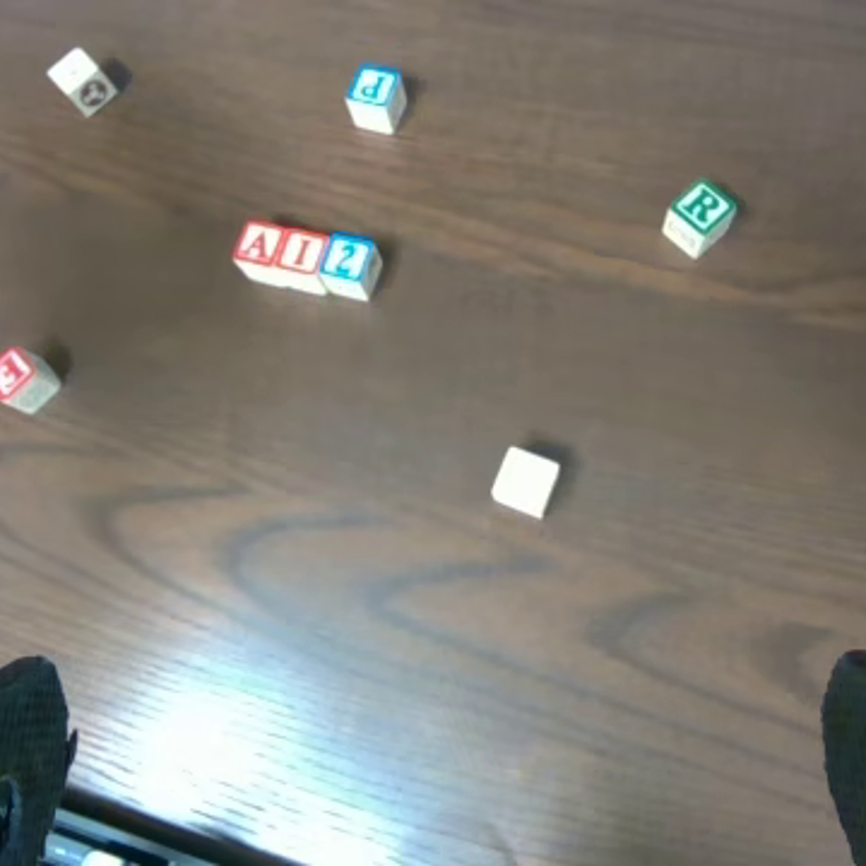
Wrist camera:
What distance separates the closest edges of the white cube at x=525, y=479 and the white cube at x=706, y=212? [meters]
0.162 m
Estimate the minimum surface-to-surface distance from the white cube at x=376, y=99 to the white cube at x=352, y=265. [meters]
0.095 m
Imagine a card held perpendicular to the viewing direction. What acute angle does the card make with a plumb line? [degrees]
73 deg
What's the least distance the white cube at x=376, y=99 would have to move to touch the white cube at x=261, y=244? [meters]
0.098 m
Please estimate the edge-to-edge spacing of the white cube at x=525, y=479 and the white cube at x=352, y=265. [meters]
0.141 m
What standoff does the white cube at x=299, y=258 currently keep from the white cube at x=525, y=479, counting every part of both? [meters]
0.168 m
